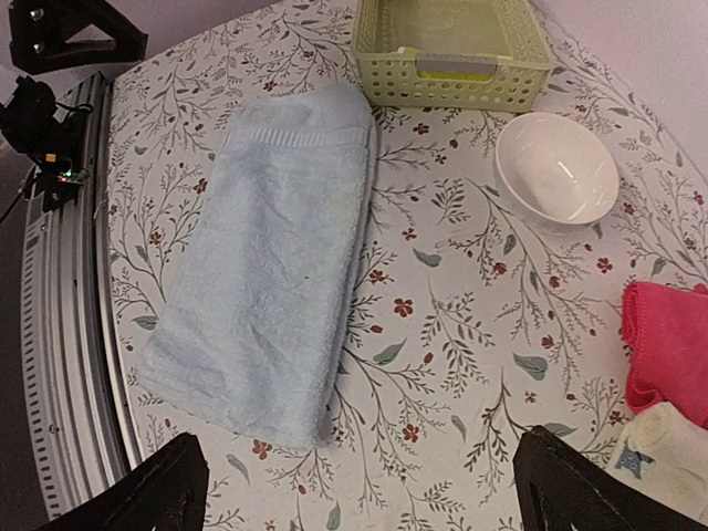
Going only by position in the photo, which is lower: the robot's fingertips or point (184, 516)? In the photo, point (184, 516) appears lower than the robot's fingertips.
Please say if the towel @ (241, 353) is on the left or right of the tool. Hmm, left.
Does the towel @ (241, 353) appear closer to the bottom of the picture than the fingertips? No.
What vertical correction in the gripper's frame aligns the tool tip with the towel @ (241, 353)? It's 11.6 centimetres down in the gripper's frame.
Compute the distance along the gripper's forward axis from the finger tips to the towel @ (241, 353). 18.6 centimetres or so.
